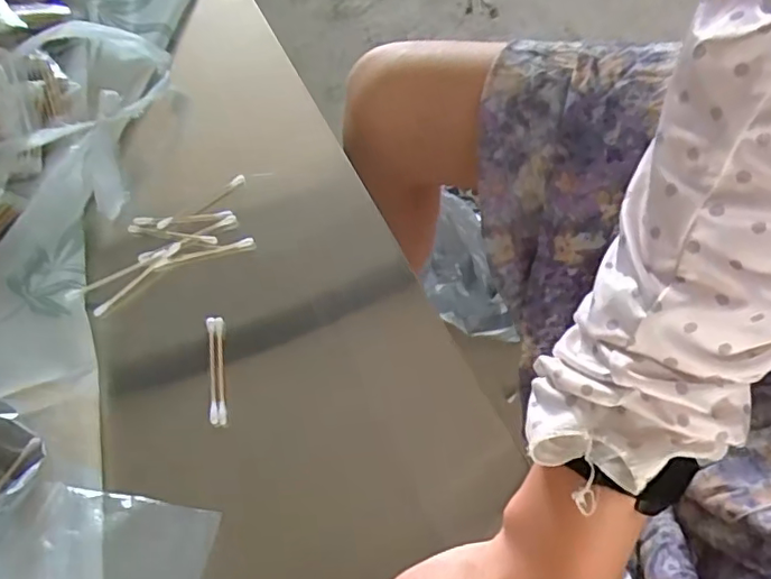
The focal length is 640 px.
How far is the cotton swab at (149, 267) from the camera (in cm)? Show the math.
Edge pixels: (94, 308), (177, 252)
Actual size ≈ 6.8 cm
Size in the image = √((177 − 94)² + (308 − 252)²) = 100 px
Depth = focal length × actual size ÷ size in the image = 640 × 6.8 ÷ 100 = 43.5 cm
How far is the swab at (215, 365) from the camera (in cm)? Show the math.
Edge pixels: (215, 316), (218, 427)
Actual size ≈ 6.7 cm
Size in the image = √((218 − 215)² + (427 − 316)²) = 111 px
Depth = focal length × actual size ÷ size in the image = 640 × 6.7 ÷ 111 = 38.6 cm
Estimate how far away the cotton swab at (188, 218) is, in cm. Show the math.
Edge pixels: (132, 222), (233, 214)
Actual size ≈ 7.3 cm
Size in the image = √((233 − 132)² + (222 − 214)²) = 101 px
Depth = focal length × actual size ÷ size in the image = 640 × 7.3 ÷ 101 = 46.3 cm
